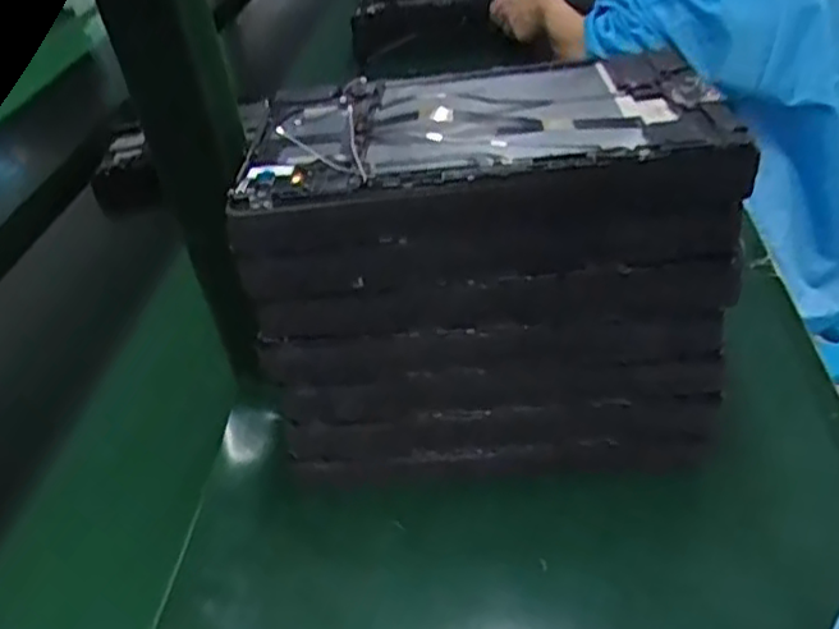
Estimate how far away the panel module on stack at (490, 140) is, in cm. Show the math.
Endpoints: (248, 150), (753, 140)
Real span ≈ 28.4 cm
Apparent span = √((753 − 248)² + (150 − 140)²) = 505 px
Focal length ≈ 790 px
Distance = focal length × real span ÷ apparent span = 790 × 28.4 ÷ 505 = 44.4 cm
